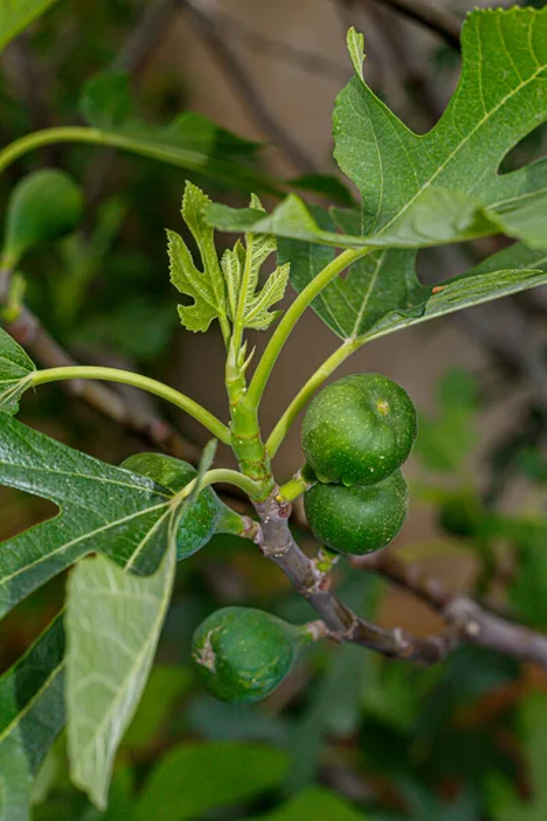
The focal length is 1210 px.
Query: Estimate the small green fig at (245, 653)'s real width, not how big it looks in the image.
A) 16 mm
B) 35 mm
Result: B
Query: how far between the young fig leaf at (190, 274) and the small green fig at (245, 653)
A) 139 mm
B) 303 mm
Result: A
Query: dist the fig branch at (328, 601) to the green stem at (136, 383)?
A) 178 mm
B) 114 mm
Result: B
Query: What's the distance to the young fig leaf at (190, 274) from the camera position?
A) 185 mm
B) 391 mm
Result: B
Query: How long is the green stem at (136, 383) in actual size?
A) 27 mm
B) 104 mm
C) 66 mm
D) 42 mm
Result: C
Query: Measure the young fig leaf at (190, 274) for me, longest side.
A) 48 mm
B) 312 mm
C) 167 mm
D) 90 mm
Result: A
